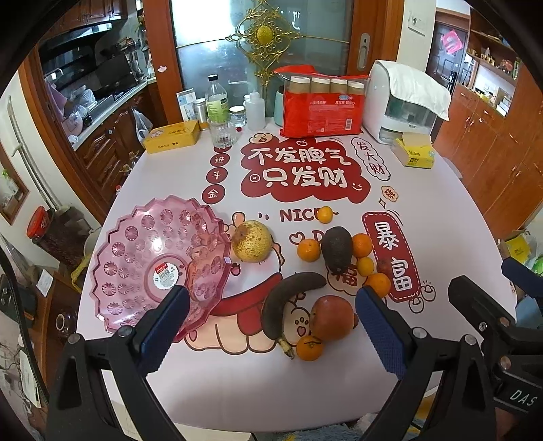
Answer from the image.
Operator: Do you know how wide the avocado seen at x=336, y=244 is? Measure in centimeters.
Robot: 5.2
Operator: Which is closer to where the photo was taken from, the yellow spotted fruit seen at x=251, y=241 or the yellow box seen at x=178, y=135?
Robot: yellow spotted fruit
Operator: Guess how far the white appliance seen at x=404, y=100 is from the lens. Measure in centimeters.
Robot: 43.0
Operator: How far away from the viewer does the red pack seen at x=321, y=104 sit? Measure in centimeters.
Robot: 51.7
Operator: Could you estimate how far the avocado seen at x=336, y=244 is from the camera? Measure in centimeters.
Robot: 33.0
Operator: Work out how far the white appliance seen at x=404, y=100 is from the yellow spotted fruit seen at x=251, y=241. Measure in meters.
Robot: 0.591
